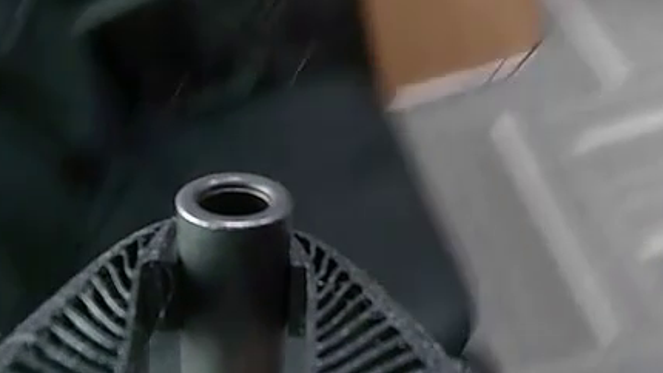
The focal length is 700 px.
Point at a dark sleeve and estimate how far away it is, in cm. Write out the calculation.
Position in the image: (235, 307)
Opposite edges: (190, 288), (289, 288)
Size in pixels = 289 − 190 = 99 px
Physical size ≈ 1.8 cm
Distance = focal length × physical size / size in pixels = 700 × 1.8 / 99 = 12.7 cm
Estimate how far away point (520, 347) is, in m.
1.006
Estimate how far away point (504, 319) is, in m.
1.037
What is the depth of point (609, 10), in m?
1.369
